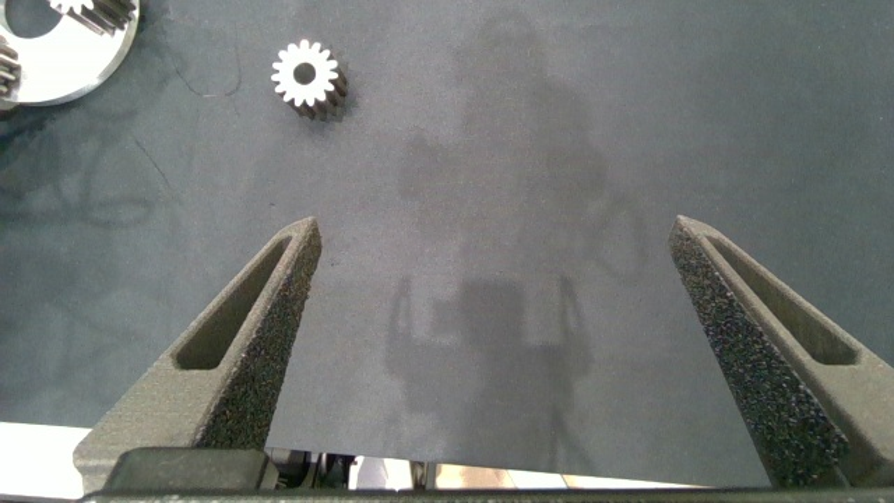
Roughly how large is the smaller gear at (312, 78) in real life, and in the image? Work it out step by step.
Actual size ≈ 4.1 cm
Edge pixels: (282, 98), (337, 62)
Size in the image = √((337 − 282)² + (98 − 62)²) = 66 px
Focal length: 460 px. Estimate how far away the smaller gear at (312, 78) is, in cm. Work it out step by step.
Distance from the camera = focal length × actual size / size in the image = 460 × 4.1 / 66 = 28.6 cm
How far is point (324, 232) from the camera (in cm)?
30.3
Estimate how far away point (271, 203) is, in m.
0.305
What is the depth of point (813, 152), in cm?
29.7
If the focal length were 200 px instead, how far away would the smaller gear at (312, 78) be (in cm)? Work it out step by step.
Distance from the camera = focal length × actual size / size in the image = 200 × 4.1 / 66 = 12.4 cm
